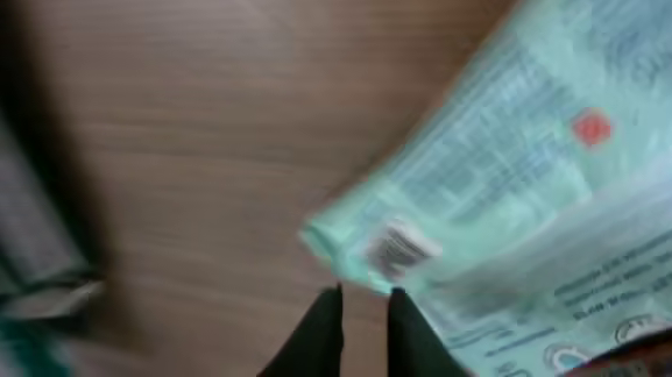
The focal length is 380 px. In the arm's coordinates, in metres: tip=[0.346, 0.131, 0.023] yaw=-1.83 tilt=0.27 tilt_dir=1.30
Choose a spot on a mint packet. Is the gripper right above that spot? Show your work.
Mint packet: at (545, 218)
Where the gripper would land: (373, 279)
Offset right in the image ≈ 0.036 m
Offset up in the image ≈ 0.030 m
Image right, in the arm's axes = (cos(yaw), sin(yaw)) = (cos(-1.83), sin(-1.83)) = (-0.256, -0.967)
Image up, in the arm's axes = (-sin(yaw), cos(yaw)) = (0.967, -0.256)
Move = offset right · image right + offset up · image up = 0.036 · (-0.256, -0.967) + 0.030 · (0.967, -0.256) = (0.020, -0.042) m
New position = tip + move = (0.346, 0.131) + (0.020, -0.042) = (0.366, 0.089) m
Length of the move = √(0.020² + (-0.042)²) = 0.047 m
Lined up (within 0.02 m)? 0.047 ≥ 0.02, so no
